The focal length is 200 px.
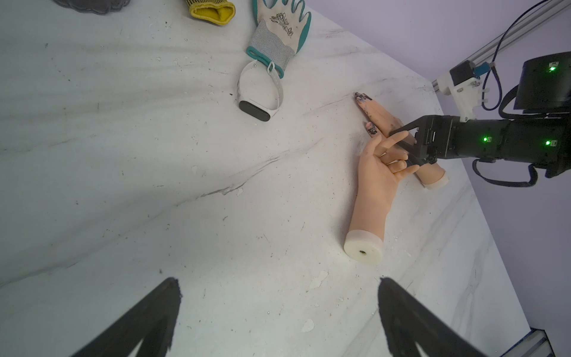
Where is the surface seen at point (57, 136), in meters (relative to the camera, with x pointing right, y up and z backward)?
(-0.200, 0.033, -0.179)

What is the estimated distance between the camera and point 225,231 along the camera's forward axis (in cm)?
22.0

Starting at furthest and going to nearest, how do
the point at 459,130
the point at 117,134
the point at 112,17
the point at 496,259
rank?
the point at 496,259, the point at 459,130, the point at 112,17, the point at 117,134

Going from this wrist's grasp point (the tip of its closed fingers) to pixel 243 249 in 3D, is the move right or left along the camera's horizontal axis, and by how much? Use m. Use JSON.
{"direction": "left", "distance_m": 0.042}

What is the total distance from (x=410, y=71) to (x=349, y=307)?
70.9 cm

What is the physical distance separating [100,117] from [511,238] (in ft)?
2.967

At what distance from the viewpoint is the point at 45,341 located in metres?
0.140

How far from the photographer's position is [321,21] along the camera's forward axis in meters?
0.477

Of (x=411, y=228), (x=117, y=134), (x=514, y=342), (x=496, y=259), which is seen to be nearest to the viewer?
(x=117, y=134)

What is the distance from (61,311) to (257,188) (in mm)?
188

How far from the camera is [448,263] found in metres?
0.402

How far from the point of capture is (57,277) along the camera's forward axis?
0.499 feet

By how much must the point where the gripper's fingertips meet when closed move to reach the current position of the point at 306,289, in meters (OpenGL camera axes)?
(0.031, -0.078, -0.147)

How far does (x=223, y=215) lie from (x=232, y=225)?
0.049 feet

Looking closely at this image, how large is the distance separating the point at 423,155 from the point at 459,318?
0.286 m

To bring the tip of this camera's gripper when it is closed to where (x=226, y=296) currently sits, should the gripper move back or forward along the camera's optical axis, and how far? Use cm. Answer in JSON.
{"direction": "forward", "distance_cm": 10.5}

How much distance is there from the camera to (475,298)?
406 millimetres

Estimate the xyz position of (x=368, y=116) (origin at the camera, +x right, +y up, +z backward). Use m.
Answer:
(0.178, 0.113, -0.407)

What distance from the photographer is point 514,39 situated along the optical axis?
23.04 inches

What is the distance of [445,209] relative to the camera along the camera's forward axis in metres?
0.469

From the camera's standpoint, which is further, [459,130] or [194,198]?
[459,130]

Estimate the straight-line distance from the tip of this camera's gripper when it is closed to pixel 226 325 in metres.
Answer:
0.139

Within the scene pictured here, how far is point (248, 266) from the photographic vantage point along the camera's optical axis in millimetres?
219

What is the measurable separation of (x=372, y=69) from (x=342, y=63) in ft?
0.396

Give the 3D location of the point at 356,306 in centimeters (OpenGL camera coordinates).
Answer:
(10.1, -16.4, -26.7)

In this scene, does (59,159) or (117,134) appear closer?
(59,159)

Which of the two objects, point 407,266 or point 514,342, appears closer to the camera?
point 407,266
